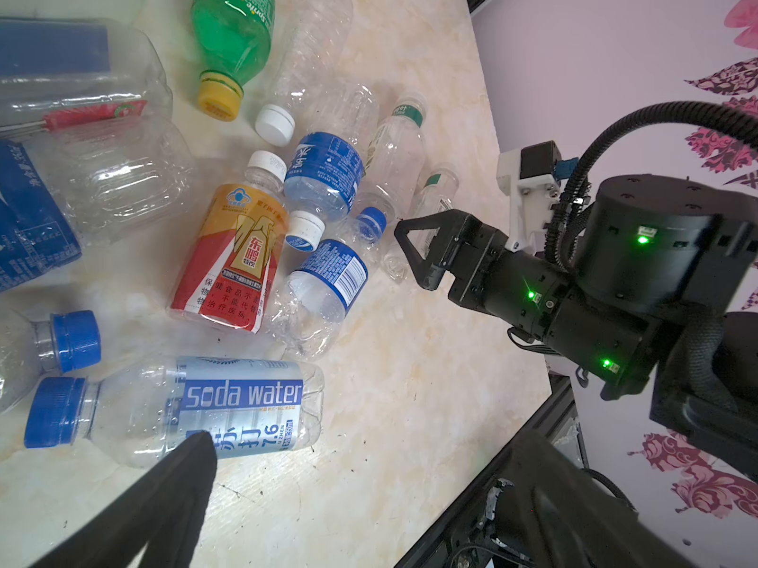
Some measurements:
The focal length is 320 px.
With pixel x growing to the right, is the gripper's x-coordinate smaller or larger than the blue-labelled bottle at column 253, row 401's in the camera image?
larger
Suppose you stand behind the camera facing the same way. Which shoulder, right or left, is the green bottle at column 234, row 24 closer to?
left
